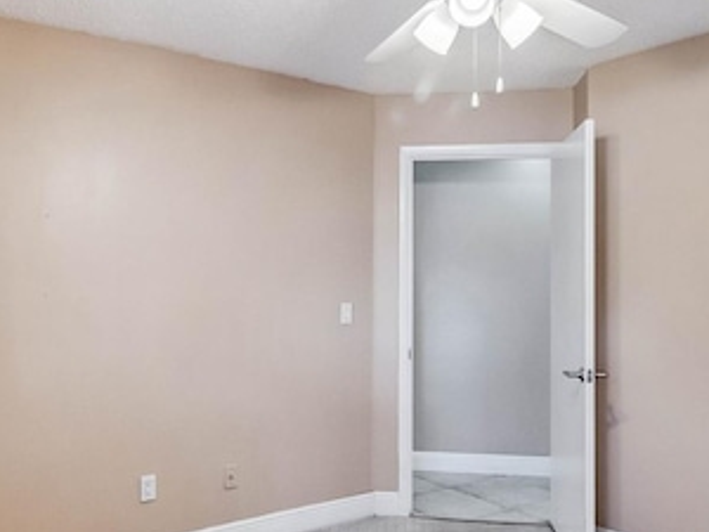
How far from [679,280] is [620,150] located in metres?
0.67

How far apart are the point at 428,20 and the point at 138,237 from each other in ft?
5.41

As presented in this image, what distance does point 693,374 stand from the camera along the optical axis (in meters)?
3.03

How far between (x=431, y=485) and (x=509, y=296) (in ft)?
4.63

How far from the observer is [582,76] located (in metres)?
3.60

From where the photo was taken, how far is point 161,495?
10.1ft

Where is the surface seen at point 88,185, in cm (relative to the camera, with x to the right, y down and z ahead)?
(-112, -33, 296)

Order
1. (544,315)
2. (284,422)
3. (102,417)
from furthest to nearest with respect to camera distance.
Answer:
1. (544,315)
2. (284,422)
3. (102,417)

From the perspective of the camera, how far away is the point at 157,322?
3.13 m

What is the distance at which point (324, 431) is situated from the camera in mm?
3666

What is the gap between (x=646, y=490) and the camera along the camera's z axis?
3167 mm

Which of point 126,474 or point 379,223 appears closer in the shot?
point 126,474

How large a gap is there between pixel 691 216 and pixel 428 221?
2173 millimetres

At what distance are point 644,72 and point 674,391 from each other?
1432 mm

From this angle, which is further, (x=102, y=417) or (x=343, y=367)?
(x=343, y=367)

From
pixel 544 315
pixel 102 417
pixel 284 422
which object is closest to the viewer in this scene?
pixel 102 417

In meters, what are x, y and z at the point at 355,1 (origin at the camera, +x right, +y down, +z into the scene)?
(0.00, -0.95, 2.62)

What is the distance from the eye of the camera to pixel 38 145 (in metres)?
2.84

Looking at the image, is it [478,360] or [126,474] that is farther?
[478,360]

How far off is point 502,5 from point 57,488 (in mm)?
2436

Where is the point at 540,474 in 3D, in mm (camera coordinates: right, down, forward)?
(1273, 1443, 4806)

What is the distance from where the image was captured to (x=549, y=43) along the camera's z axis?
3.12 metres

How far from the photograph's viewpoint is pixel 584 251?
3064 millimetres
